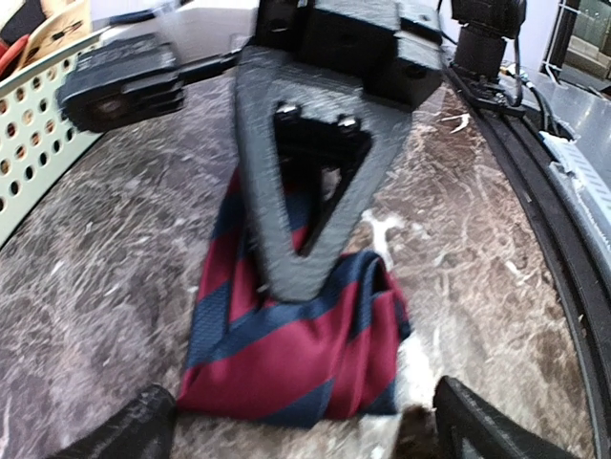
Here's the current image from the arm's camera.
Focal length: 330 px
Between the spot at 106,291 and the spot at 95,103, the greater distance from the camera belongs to the spot at 106,291.
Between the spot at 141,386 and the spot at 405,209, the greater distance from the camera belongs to the spot at 405,209.
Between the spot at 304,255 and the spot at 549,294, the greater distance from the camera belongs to the spot at 549,294.
